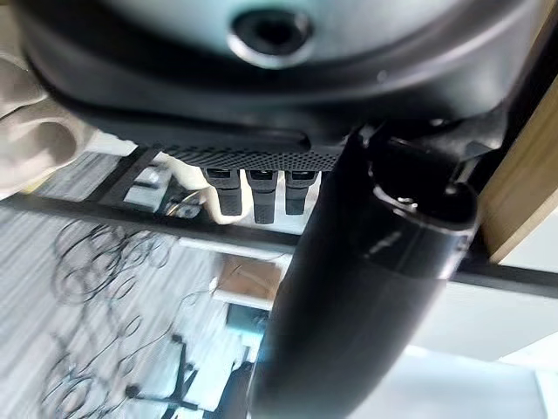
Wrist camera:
Which has the larger depth value, the spot at pixel 529,138 or the spot at pixel 25,230?
Answer:
Probably the spot at pixel 25,230.
What is the Euclidean distance between the spot at pixel 151,297 and the spot at pixel 442,124?
Answer:
About 131.4 cm.
Compute the depth of the spot at pixel 255,381 in camera coordinates.
Answer:
About 7.5 cm from the camera.
Distance of the spot at pixel 114,278 from the lens?
Answer:
It's 94.0 cm away.
If you stretched a string from the spot at pixel 529,138 straight to the spot at pixel 255,381, how long would it be?
Answer:
About 36.8 cm apart.
For this image, determine the depth of the spot at pixel 160,341.
Answer:
It's roughly 125.9 cm from the lens.
Please determine how far apart the spot at pixel 114,278 and the spot at pixel 25,230 are.
Answer:
Estimated: 34.2 cm.
